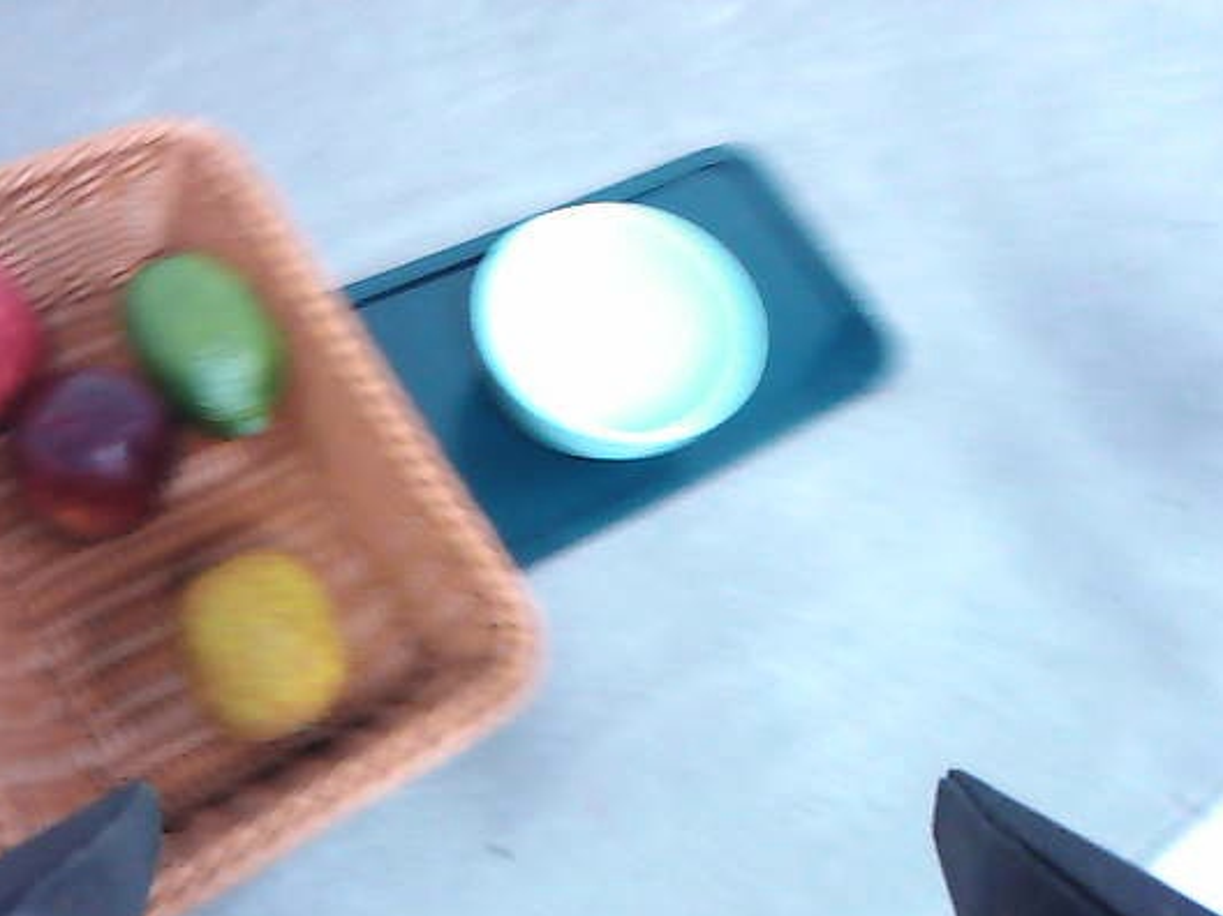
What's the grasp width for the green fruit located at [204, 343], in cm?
5.2
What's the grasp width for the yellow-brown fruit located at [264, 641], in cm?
5.5
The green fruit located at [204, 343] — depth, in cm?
40.7
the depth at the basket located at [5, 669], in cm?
38.6
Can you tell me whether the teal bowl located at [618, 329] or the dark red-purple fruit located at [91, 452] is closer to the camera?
dark red-purple fruit
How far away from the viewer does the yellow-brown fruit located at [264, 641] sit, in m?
0.373
